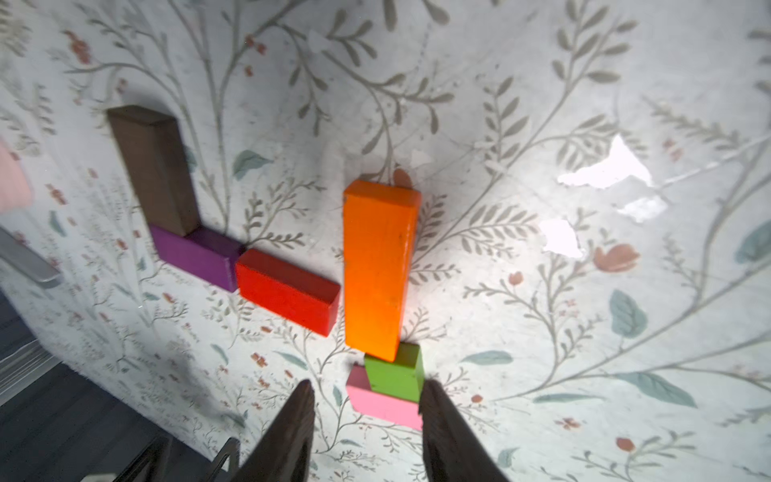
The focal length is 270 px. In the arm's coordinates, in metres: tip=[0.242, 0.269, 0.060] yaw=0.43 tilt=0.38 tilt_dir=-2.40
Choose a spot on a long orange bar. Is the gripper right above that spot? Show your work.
Long orange bar: at (378, 268)
Going straight down, the gripper lands at: (410, 297)
Offset right in the picture: about -0.013 m
Offset up in the picture: about 0.019 m
Picture right, in the arm's axes = (cos(yaw), sin(yaw)) = (cos(0.43), sin(0.43)) = (0.909, 0.417)
Picture up, in the arm's axes = (-sin(yaw), cos(yaw)) = (-0.417, 0.909)
Move = offset right * picture right + offset up * picture up = -0.013 * (0.909, 0.417) + 0.019 * (-0.417, 0.909) = (-0.020, 0.012) m
Target = tip + move = (0.242, 0.269) + (-0.020, 0.012) = (0.222, 0.281) m
Length of the move = sqrt((-0.020)^2 + 0.012^2) = 0.023 m
Lined up (within 0.02 m)? 0.023 >= 0.02, so no
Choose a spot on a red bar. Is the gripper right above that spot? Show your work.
Red bar: at (288, 292)
Going straight down, the gripper lands at: (410, 297)
Offset right in the picture: about -0.066 m
Offset up in the picture: about -0.013 m
Picture right, in the arm's axes = (cos(yaw), sin(yaw)) = (cos(0.43), sin(0.43)) = (0.909, 0.417)
Picture up, in the arm's axes = (-sin(yaw), cos(yaw)) = (-0.417, 0.909)
Move = offset right * picture right + offset up * picture up = -0.066 * (0.909, 0.417) + (-0.013) * (-0.417, 0.909) = (-0.055, -0.039) m
Target = tip + move = (0.242, 0.269) + (-0.055, -0.039) = (0.187, 0.230) m
Length of the move = sqrt((-0.055)^2 + (-0.039)^2) = 0.067 m
Lined up (within 0.02 m)? 0.067 >= 0.02, so no
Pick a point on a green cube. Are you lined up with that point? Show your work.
Green cube: at (394, 376)
Going straight down, the gripper lands at: (410, 297)
Offset right in the picture: about -0.003 m
Offset up in the picture: about -0.054 m
Picture right, in the arm's axes = (cos(yaw), sin(yaw)) = (cos(0.43), sin(0.43)) = (0.909, 0.417)
Picture up, in the arm's axes = (-sin(yaw), cos(yaw)) = (-0.417, 0.909)
Move = offset right * picture right + offset up * picture up = -0.003 * (0.909, 0.417) + (-0.054) * (-0.417, 0.909) = (0.020, -0.050) m
Target = tip + move = (0.242, 0.269) + (0.020, -0.050) = (0.262, 0.219) m
Length of the move = sqrt(0.020^2 + (-0.050)^2) = 0.054 m
Lined up (within 0.02 m)? 0.054 >= 0.02, so no
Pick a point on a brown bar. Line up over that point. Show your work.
Brown bar: at (151, 167)
Going straight down, the gripper lands at: (410, 297)
Offset right in the picture: about -0.137 m
Offset up in the picture: about 0.046 m
Picture right, in the arm's axes = (cos(yaw), sin(yaw)) = (cos(0.43), sin(0.43)) = (0.909, 0.417)
Picture up, in the arm's axes = (-sin(yaw), cos(yaw)) = (-0.417, 0.909)
Move = offset right * picture right + offset up * picture up = -0.137 * (0.909, 0.417) + 0.046 * (-0.417, 0.909) = (-0.144, -0.015) m
Target = tip + move = (0.242, 0.269) + (-0.144, -0.015) = (0.098, 0.254) m
Length of the move = sqrt((-0.144)^2 + (-0.015)^2) = 0.145 m
Lined up before moving (within 0.02 m)? 0.145 >= 0.02, so no
